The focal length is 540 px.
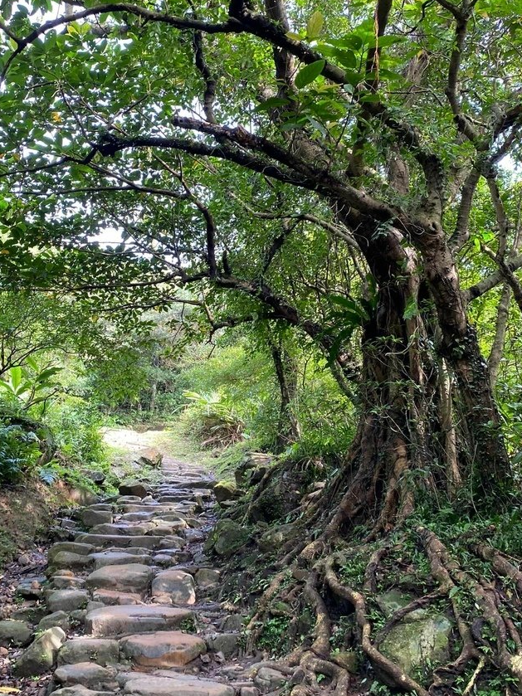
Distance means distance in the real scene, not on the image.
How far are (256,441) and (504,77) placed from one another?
343 inches

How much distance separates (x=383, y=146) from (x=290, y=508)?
423 centimetres

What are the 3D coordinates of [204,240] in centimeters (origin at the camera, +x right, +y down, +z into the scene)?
(-69, -132, 650)

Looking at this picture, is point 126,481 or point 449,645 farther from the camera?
point 126,481

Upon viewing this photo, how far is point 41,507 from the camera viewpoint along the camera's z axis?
24.7ft

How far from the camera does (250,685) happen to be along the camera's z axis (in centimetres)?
359

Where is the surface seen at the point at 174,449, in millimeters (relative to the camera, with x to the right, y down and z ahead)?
(-2672, 3119, 16644)

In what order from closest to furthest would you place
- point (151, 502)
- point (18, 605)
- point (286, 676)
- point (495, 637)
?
point (495, 637) → point (286, 676) → point (18, 605) → point (151, 502)

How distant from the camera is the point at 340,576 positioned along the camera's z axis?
13.6 feet

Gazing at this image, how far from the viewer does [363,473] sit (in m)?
5.09

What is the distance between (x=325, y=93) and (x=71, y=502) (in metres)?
7.48

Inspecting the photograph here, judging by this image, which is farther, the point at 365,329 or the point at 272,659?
the point at 365,329

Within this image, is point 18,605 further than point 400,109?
Yes

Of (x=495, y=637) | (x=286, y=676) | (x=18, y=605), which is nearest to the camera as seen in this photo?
(x=495, y=637)

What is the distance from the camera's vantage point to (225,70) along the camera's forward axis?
4.89m

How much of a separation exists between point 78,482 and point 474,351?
7.02 metres

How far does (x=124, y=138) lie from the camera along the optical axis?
14.2 ft

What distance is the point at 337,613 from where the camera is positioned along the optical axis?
396cm

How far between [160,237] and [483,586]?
479 centimetres

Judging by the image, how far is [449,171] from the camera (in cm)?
498

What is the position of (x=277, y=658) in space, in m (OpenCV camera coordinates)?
(0.12, 2.24, 3.95)

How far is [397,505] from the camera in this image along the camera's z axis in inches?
181

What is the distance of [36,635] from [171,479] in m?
7.44
